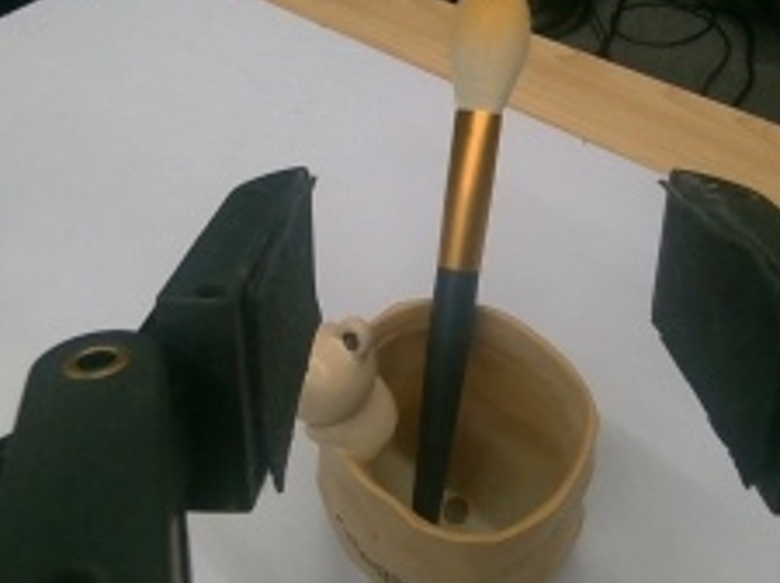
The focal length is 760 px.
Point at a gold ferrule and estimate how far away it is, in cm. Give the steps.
Pixel: (476, 123)
Edge pixels: (458, 270), (479, 112)
Size in pixels = √((479 − 458)² + (270 − 112)²) = 159 px
Physical size ≈ 4.5 cm
Depth = focal length × physical size / size in pixels = 760 × 4.5 / 159 = 21.5 cm
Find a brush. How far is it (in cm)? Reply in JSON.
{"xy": [490, 19], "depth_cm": 20.6}
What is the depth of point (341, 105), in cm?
43.4
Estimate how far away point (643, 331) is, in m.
0.309
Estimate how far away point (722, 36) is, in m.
1.691
